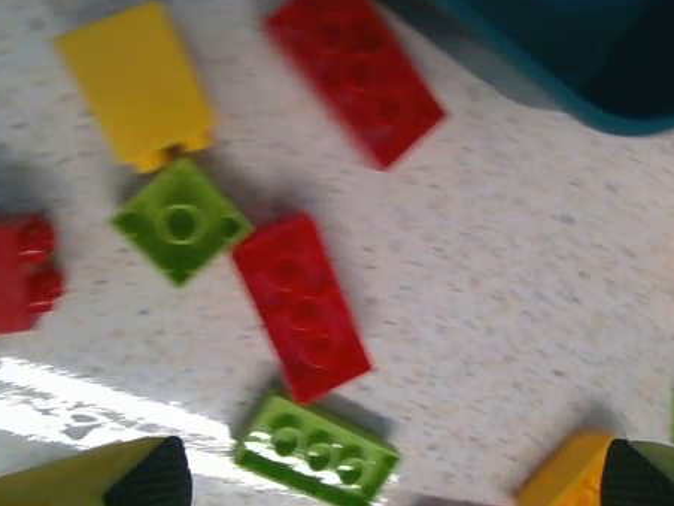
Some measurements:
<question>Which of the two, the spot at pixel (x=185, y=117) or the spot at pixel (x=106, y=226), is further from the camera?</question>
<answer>spot at pixel (x=106, y=226)</answer>
